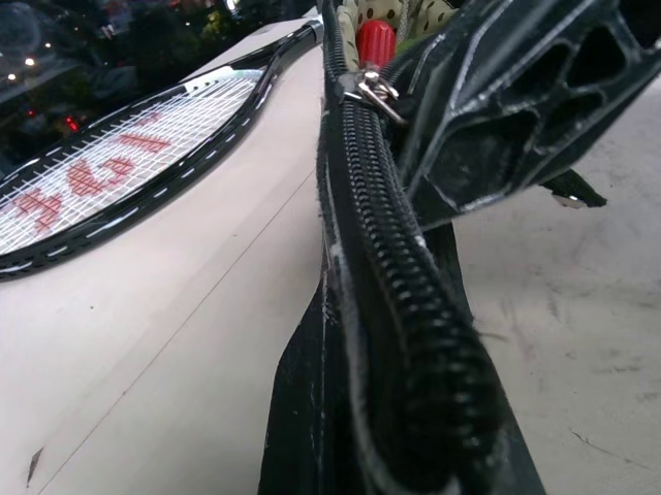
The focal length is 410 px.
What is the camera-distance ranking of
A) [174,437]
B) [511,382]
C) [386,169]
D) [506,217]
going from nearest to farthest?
1. [386,169]
2. [511,382]
3. [174,437]
4. [506,217]

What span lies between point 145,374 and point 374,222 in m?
0.185

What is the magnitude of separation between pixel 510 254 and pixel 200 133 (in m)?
0.321

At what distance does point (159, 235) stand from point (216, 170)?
8.8 cm

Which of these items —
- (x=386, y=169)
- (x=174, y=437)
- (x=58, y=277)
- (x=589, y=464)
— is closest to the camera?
(x=386, y=169)

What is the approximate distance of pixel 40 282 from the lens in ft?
1.014

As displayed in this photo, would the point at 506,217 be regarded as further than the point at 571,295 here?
Yes

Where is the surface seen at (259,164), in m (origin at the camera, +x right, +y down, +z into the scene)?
(-0.060, -0.073, 0.348)

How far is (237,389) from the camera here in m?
0.181

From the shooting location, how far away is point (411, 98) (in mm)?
71

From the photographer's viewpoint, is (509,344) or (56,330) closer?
(509,344)

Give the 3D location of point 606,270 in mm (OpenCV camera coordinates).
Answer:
(117, 9, 171)

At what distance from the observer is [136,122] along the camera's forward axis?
488 millimetres

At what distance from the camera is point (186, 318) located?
22.8 cm

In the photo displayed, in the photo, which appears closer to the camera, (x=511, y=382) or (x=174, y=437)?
(x=511, y=382)

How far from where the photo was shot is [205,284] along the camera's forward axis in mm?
246

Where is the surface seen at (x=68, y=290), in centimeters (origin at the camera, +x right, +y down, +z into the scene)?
(-18.7, 2.9, 28.8)

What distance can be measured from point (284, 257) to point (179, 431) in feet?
0.355

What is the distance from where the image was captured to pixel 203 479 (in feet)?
0.505

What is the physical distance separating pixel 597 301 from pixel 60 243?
1.160 ft

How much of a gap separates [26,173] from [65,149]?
0.053m

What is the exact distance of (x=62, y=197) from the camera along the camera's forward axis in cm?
38.6

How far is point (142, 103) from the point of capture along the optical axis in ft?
1.693
